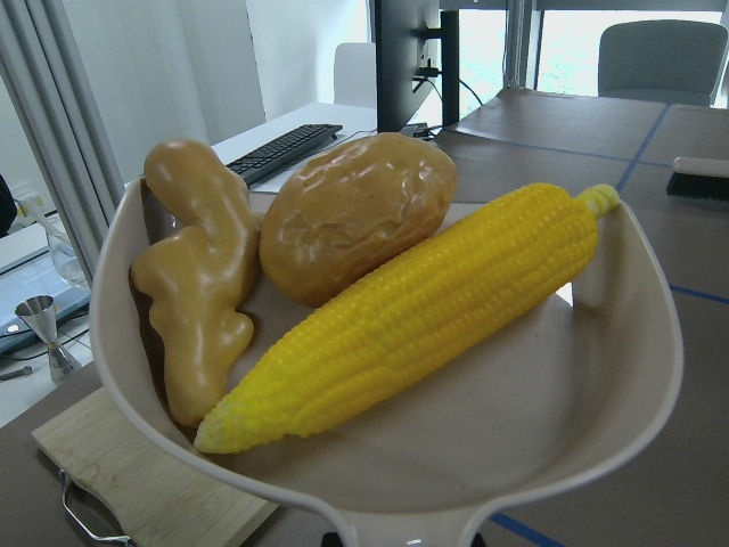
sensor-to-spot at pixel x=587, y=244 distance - 19.6 centimetres.
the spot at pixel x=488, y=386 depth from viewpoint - 19.2 centimetres.
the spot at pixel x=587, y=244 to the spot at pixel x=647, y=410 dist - 6.6 centimetres.
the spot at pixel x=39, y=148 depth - 47.9 centimetres.
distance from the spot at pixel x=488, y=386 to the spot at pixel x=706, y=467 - 36.1 centimetres.
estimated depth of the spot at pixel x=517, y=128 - 117.1 centimetres.
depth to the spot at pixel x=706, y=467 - 43.6 centimetres.
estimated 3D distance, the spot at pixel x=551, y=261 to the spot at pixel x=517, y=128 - 106.6 centimetres.
